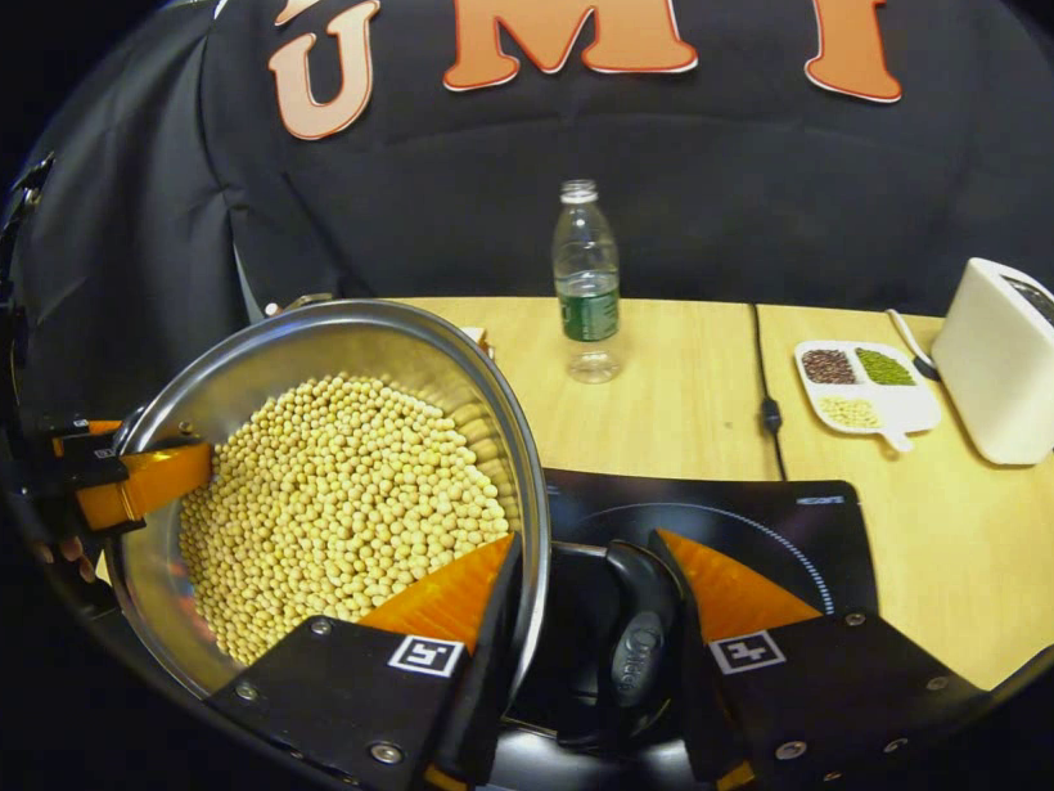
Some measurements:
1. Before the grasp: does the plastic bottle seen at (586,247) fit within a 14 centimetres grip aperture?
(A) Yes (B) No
A
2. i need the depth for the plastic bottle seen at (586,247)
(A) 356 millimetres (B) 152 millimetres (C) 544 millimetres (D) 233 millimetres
A
